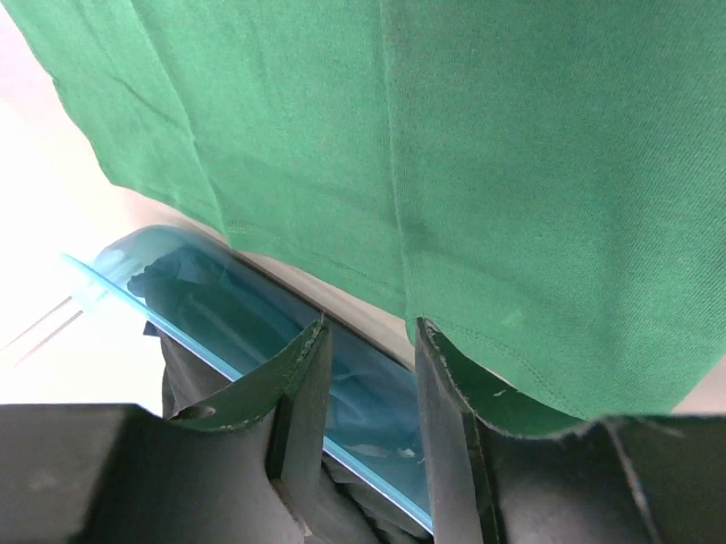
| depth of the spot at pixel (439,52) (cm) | 12 |
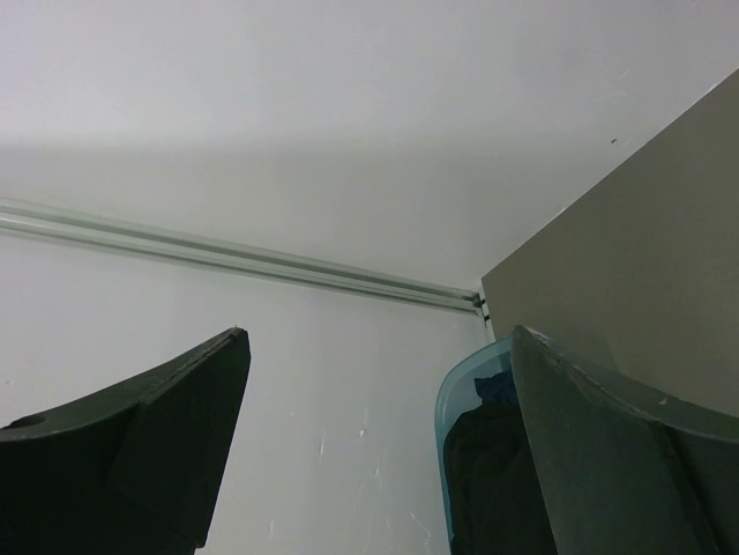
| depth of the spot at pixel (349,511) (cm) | 53 |
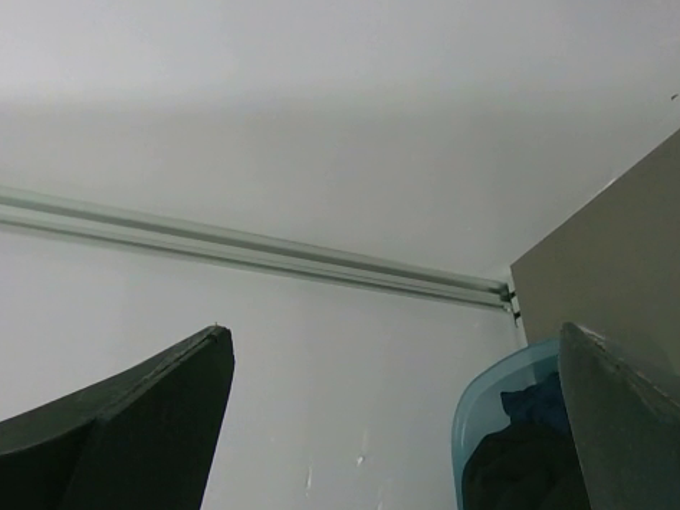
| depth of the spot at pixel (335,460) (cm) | 57 |
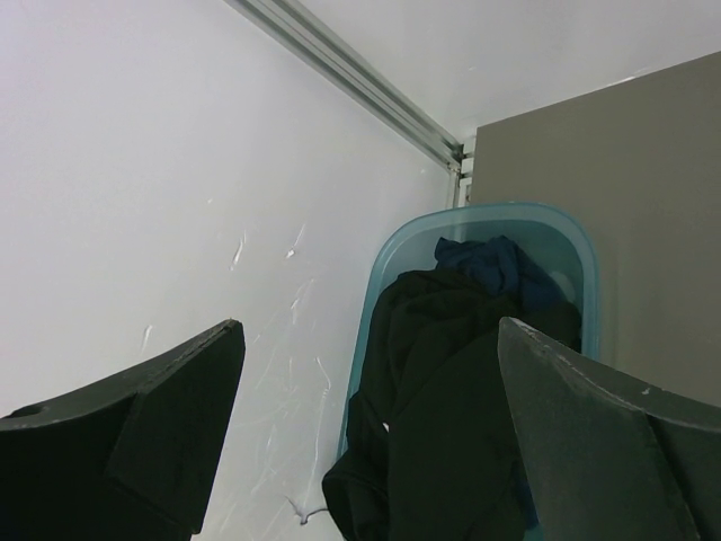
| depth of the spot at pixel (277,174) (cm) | 44 |
